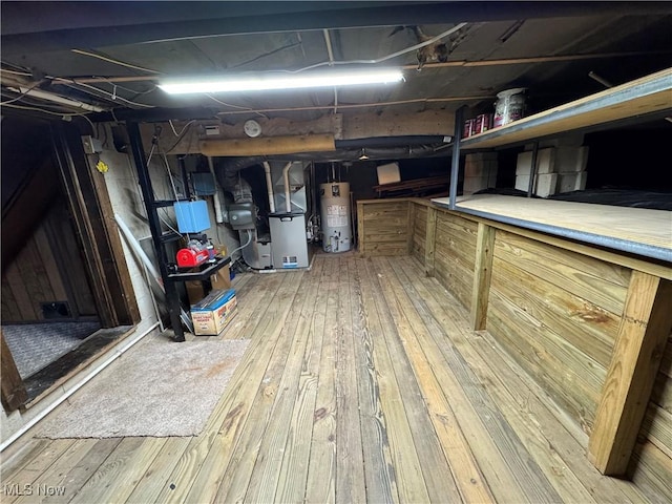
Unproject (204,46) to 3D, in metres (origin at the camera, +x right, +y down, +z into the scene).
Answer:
(-0.66, -1.02, 1.27)

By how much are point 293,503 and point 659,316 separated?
1574 millimetres

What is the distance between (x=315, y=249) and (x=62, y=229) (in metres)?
3.54

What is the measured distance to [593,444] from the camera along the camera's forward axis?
113 cm

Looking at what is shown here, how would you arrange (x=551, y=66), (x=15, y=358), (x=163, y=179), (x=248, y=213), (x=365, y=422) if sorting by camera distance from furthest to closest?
(x=248, y=213) > (x=163, y=179) > (x=15, y=358) > (x=551, y=66) > (x=365, y=422)

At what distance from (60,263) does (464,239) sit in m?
3.94

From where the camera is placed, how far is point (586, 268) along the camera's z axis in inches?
48.4

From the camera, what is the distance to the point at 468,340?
2068mm

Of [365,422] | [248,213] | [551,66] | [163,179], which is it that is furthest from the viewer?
[248,213]

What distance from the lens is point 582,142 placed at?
212cm

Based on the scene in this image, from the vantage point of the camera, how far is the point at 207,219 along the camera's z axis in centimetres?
248

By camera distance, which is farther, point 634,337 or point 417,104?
point 417,104

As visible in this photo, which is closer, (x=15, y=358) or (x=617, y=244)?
(x=617, y=244)

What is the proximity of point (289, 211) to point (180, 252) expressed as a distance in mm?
1953

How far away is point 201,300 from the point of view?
8.24 ft

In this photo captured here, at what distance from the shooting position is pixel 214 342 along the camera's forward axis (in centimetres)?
221

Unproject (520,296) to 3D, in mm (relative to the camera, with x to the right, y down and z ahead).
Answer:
(1257, 304, 1738)

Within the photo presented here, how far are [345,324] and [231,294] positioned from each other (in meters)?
1.25

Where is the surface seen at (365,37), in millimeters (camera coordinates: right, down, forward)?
(147, -1055, 1252)

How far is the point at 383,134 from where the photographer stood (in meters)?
2.72

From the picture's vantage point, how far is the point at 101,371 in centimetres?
191

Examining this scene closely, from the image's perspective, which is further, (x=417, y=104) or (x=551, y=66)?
(x=417, y=104)

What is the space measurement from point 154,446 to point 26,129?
2.57m
